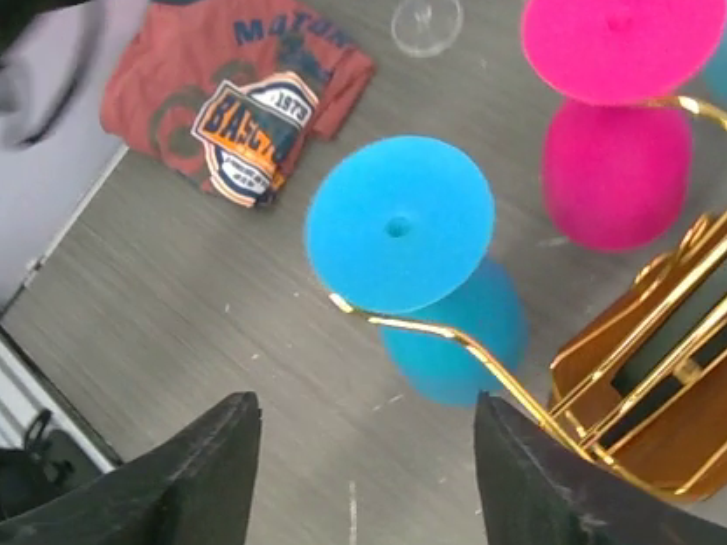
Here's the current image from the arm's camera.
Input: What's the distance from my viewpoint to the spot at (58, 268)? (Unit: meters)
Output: roughly 0.713 m
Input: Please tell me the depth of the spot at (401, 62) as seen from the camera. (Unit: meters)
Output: roughly 0.640 m
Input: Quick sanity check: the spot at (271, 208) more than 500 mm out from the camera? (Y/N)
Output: Y
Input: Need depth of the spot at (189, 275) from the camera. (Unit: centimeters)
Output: roughly 65.0 cm
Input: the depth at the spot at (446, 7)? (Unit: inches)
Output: roughly 25.2 in
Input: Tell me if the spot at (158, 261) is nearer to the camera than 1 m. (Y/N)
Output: Y
